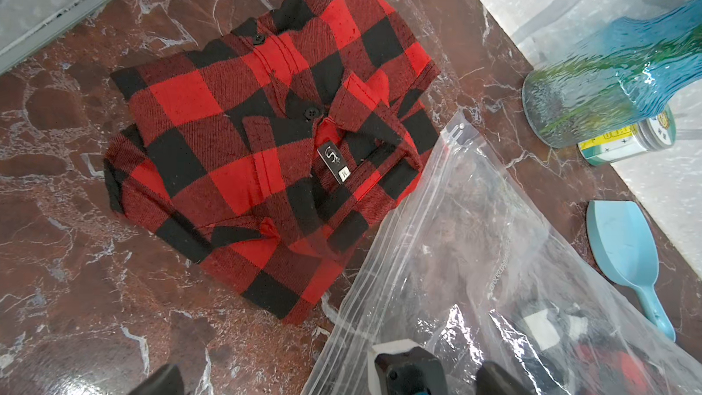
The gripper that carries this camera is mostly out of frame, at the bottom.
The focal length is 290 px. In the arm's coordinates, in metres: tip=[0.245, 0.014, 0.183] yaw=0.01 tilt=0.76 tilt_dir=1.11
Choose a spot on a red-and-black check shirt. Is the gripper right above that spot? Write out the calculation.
Red-and-black check shirt: pixel (218, 174)
Where the gripper would land: (247, 313)
Offset right in the picture ≈ -0.033 m
Offset up in the picture ≈ 0.102 m
Picture right, in the arm's axes = (cos(yaw), sin(yaw)) = (cos(0.01), sin(0.01)) = (1.000, 0.010)
Picture up, in the arm's axes = (-sin(yaw), cos(yaw)) = (-0.010, 1.000)
Move = offset right * picture right + offset up * picture up = -0.033 * (1.000, 0.010) + 0.102 * (-0.010, 1.000) = (-0.034, 0.102) m
Goal = tip + move = (0.245, 0.014) + (-0.034, 0.102) = (0.211, 0.116) m
Length of the move = sqrt((-0.034)^2 + 0.102^2) = 0.108 m
Lined up (within 0.02 m)? 0.108 >= 0.02, so no
